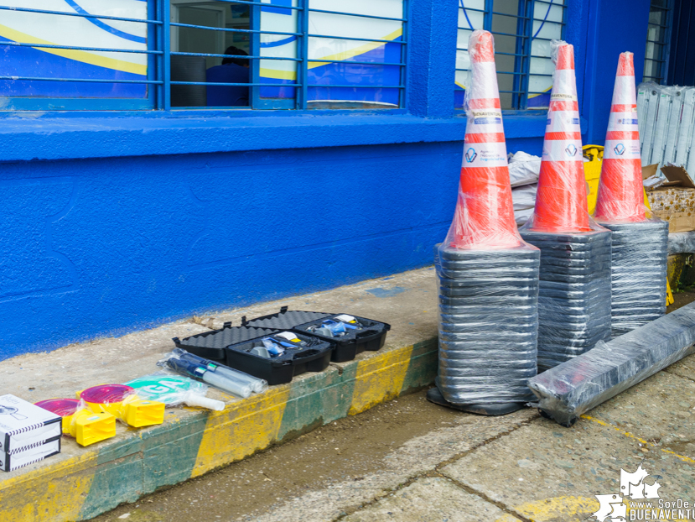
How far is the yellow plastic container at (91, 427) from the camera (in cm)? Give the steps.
Edges: (63, 433), (114, 415)
Real size ≈ 19.4 cm
Size in the image = √((114 - 63)² + (433 - 415)²) = 54 px
Focal length ≈ 740 px
Depth = focal length × real size / size in the image = 740 × 19.4 / 54 = 265.9 cm
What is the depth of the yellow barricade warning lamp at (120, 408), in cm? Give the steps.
Edges: (76, 392), (160, 423)
Real size ≈ 34.2 cm
Size in the image = √((160 - 76)² + (423 - 392)²) = 90 px
Depth = focal length × real size / size in the image = 740 × 34.2 / 90 = 281.2 cm
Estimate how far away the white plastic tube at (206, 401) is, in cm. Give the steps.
Edges: (184, 397), (223, 410)
Real size ≈ 16.1 cm
Size in the image = √((223 - 184)² + (410 - 397)²) = 41 px
Depth = focal length × real size / size in the image = 740 × 16.1 / 41 = 290.6 cm
